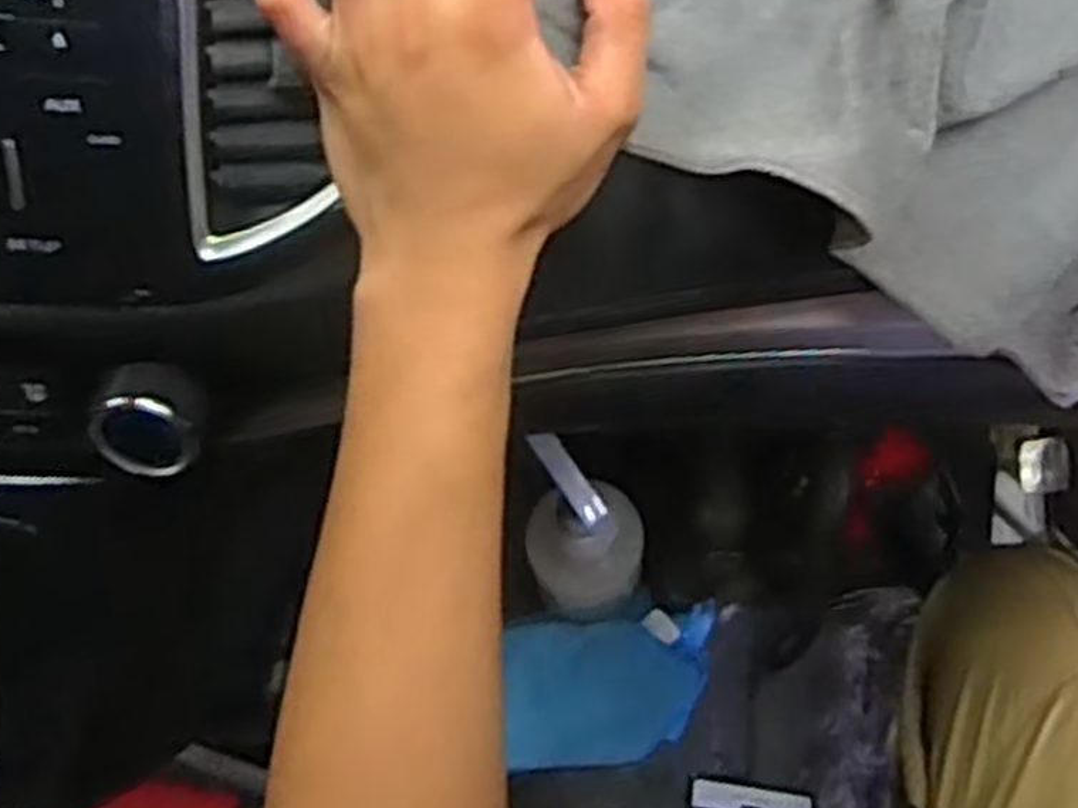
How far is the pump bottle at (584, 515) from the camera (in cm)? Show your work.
Endpoints: (559, 437), (555, 613)
True span ~ 12.0 cm
Apparent span = sqrt((559 - 555)**2 + (613 - 437)**2) = 176 px
Focal length ~ 1140 px
Distance = focal length * true span / apparent span = 1140 * 12.0 / 176 = 77.7 cm
